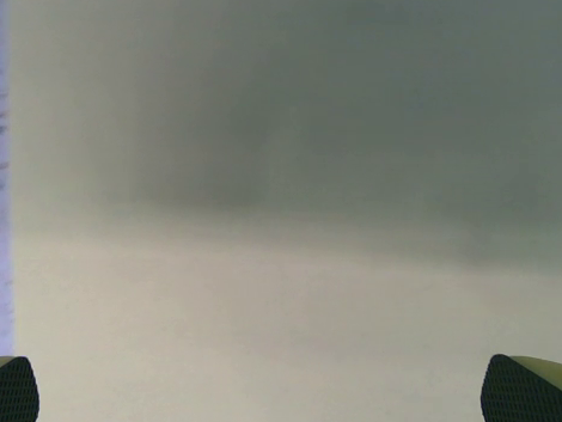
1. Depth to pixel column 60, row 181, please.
14.8cm
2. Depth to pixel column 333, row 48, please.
13.9cm
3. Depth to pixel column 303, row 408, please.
15.8cm
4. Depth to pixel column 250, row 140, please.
14.4cm
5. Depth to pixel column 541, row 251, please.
14.7cm
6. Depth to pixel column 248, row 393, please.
15.8cm
